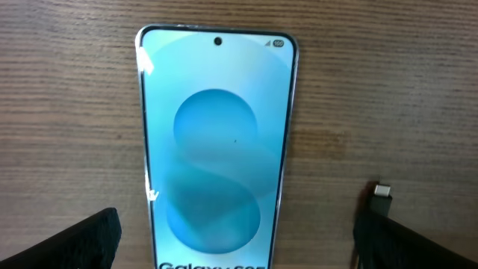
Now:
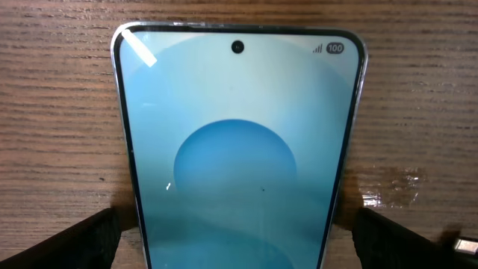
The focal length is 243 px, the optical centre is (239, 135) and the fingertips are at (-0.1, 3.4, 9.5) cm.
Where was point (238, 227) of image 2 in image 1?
[217, 170]
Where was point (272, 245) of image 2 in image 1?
[241, 186]
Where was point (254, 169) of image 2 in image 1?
[228, 126]
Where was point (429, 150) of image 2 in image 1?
[350, 118]
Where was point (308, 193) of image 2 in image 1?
[266, 145]
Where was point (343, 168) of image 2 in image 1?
[290, 127]
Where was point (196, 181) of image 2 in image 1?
[188, 134]
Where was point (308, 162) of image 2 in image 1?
[265, 121]
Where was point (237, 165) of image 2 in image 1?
[217, 122]
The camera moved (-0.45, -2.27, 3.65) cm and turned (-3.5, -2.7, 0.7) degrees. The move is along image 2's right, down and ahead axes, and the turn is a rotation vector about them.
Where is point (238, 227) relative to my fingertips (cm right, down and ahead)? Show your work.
Match in image 1: (217, 170)
Lens distortion: small
Without the rotation = (217, 170) rotated by (3.5, 2.7, -0.7) degrees = (229, 155)
Disparity in y = 155 − 227 = -72 px
Pixels from centre = 155 − 135 = 20 px
Depth = (focal length × move down − pixels from centre × move ahead) / disparity = (243 × (-2.27) − 20 × 3.65) / (-72) = (-551.61 − 73) / (-72) = -624.61 / (-72) = 8.7 cm
Right of the camera = (x − centre x) × depth / focal length = (238 − 239) × 8.7 / 243 = 0.0 cm
Down from the camera = (y − centre y) × depth / focal length = (227 − 135) × 8.7 / 243 = 3.3 cm
From the fingertips = (right, down, depth) − fingertips = (0.0, 3.3, 8.7) − (-0.1, 3.4, 9.5) = (0.1, -0.1, -0.8) cm
Between the fingers? yes
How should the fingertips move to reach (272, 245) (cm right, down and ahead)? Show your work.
Match in image 1: (241, 186)
Lens distortion: small
Without the rotation = (241, 186) rotated by (3.5, 2.7, -0.7) degrees = (253, 171)
Disparity in y = 171 − 245 = -74 px
Pixels from centre = 171 − 135 = 36 px
Depth = (focal length × move down − pixels from centre × move ahead) / disparity = (243 × (-2.27) − 36 × 3.65) / (-74) = (-551.61 − 131.4) / (-74) = -683.01 / (-74) = 9.2 cm
Right of the camera = (x − centre x) × depth / focal length = (272 − 239) × 9.2 / 243 = 1.2 cm
Down from the camera = (y − centre y) × depth / focal length = (245 − 135) × 9.2 / 243 = 4.2 cm
From the fingertips = (right, down, depth) − fingertips = (1.2, 4.2, 9.2) − (-0.1, 3.4, 9.5) = (1.3, 0.8, -0.3) cm
Between the fingers? yes
